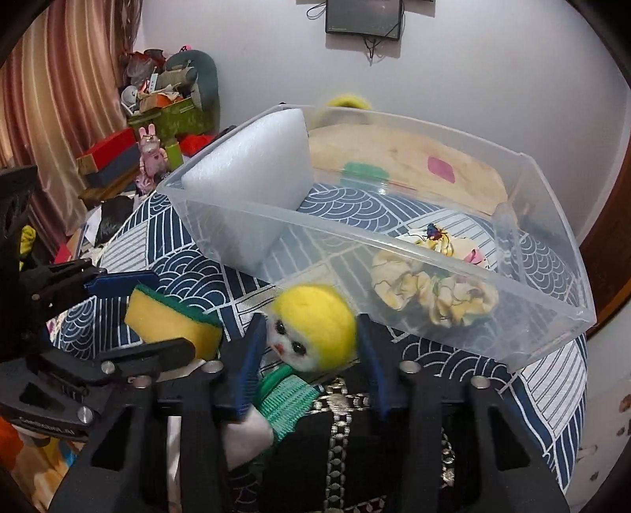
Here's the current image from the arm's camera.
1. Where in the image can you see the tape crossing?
I don't see the tape crossing anywhere in the frame.
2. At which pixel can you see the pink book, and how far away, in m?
I don't see a pink book.
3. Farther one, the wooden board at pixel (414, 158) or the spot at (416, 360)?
The wooden board at pixel (414, 158) is the more distant one.
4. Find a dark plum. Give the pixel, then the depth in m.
I can't find the dark plum in this picture.
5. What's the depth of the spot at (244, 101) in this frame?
Its depth is about 1.315 m.
